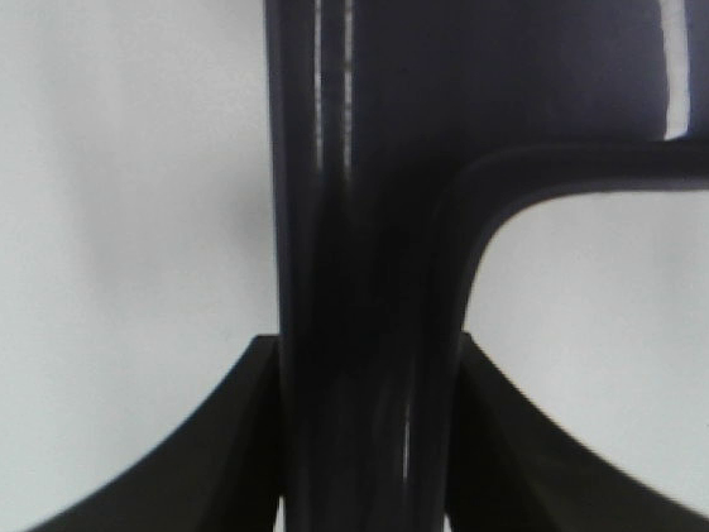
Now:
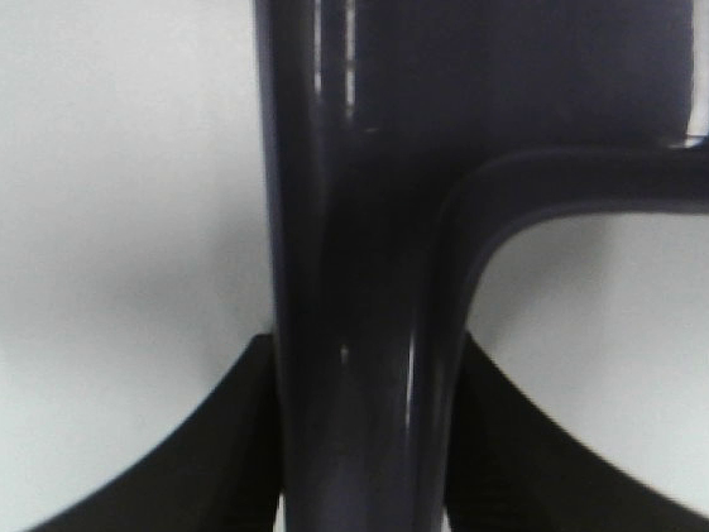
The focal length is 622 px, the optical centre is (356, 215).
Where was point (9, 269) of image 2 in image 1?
[141, 227]
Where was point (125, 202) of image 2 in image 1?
[226, 178]
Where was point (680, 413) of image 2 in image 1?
[591, 324]
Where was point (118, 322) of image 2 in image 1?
[212, 265]
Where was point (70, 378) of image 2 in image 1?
[173, 309]
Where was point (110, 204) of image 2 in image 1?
[216, 179]
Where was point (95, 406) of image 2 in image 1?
[188, 331]
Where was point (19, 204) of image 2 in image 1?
[154, 179]
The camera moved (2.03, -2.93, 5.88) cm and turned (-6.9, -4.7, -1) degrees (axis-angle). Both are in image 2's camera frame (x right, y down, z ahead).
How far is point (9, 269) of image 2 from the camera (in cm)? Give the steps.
In image 1: (141, 227)
Lens distortion: small
Corrected for the turn = (141, 227) rotated by (6.9, 4.7, 1) degrees = (196, 149)
Disparity in x = 196 - 9 = 187 px
Pixels from centre = 196 - 356 = -160 px
Depth = (focal length × move right - pixels from centre × move ahead) / disparity = (622 × 2.03 - (-160) × 5.88) / 187 = (1262.66 - (-940.8)) / 187 = 2203.46 / 187 = 11.8 cm
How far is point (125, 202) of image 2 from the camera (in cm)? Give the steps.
In image 1: (226, 178)
Lens distortion: small
Corrected for the turn = (226, 178) rotated by (6.9, 4.7, 1) degrees = (278, 101)
Disparity in x = 278 - 125 = 153 px
Pixels from centre = 278 - 356 = -78 px
Depth = (focal length × move right - pixels from centre × move ahead) / disparity = (622 × 2.03 - (-78) × 5.88) / 153 = (1262.66 - (-458.64)) / 153 = 1721.3 / 153 = 11.3 cm
